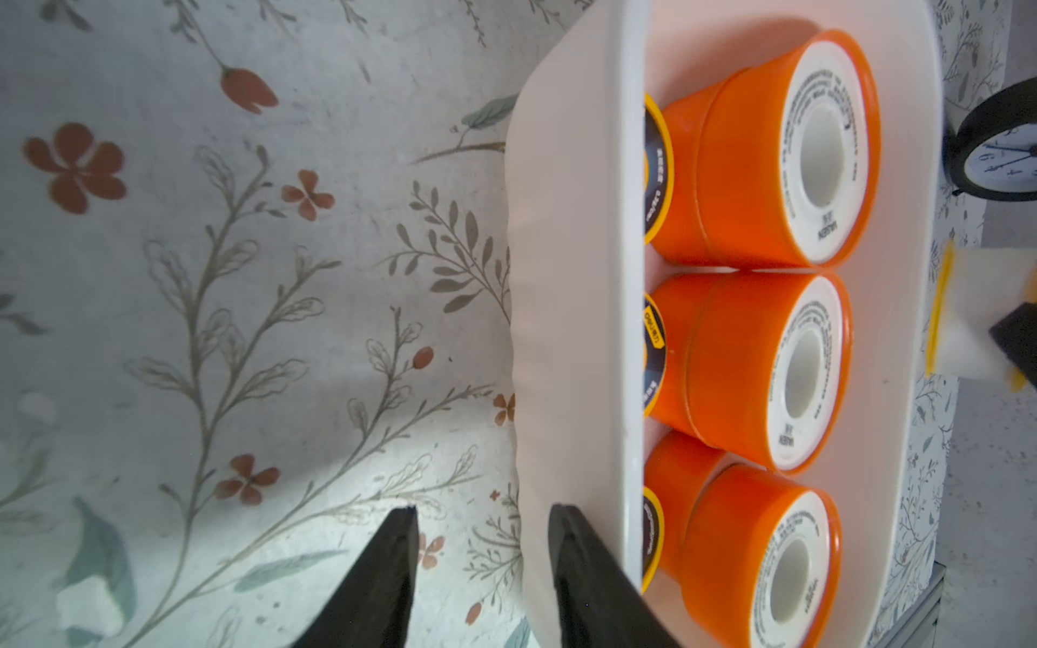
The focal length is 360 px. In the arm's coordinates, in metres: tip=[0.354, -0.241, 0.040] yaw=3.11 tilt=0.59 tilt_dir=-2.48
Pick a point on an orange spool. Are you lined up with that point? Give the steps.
Orange spool: pixel (775, 138)
Where the gripper would land: (450, 468)
Error right in the image ≈ 0.078 m
Error up in the image ≈ 0.097 m
Image right, in the arm's axes = (cos(yaw), sin(yaw)) = (cos(3.11), sin(3.11)) = (-1.000, 0.032)
Image up, in the arm's axes = (-sin(yaw), cos(yaw)) = (-0.032, -1.000)
Move = error right * image right + error up * image up = 0.078 * (-1.000, 0.032) + 0.097 * (-0.032, -1.000) = (-0.081, -0.095) m
New position = tip + move = (0.354, -0.241) + (-0.081, -0.095) = (0.273, -0.336) m
Distance to move = sqrt((-0.081)^2 + (-0.095)^2) = 0.125 m
Lined up (within 0.02 m)? 0.125 >= 0.02, so no
